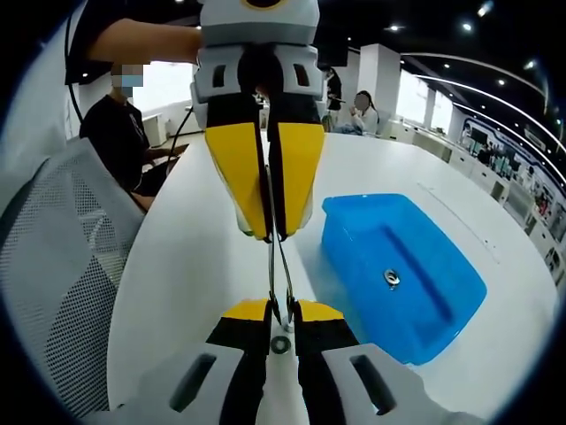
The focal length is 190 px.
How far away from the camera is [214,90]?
7.4cm

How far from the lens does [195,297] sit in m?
0.141

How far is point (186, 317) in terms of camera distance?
0.124m

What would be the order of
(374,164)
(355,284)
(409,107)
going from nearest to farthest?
(355,284)
(374,164)
(409,107)

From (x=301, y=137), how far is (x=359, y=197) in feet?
0.460

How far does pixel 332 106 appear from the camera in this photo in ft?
6.675

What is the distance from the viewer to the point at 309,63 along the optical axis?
0.089 m

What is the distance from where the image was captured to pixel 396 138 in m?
2.756

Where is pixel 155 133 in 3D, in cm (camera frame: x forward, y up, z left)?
(285.9, 169.1, 264.7)

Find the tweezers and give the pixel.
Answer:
(271, 269)

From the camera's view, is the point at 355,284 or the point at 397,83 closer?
the point at 355,284

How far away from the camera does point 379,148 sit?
2.035ft

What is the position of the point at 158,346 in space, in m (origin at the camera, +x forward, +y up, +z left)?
(0.096, -0.104, 0.101)

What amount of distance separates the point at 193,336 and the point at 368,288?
14.0 cm

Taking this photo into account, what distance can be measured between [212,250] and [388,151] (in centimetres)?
67.9

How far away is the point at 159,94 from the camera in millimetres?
2757

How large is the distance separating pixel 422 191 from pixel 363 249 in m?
0.286

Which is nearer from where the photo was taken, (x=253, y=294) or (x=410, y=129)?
(x=253, y=294)
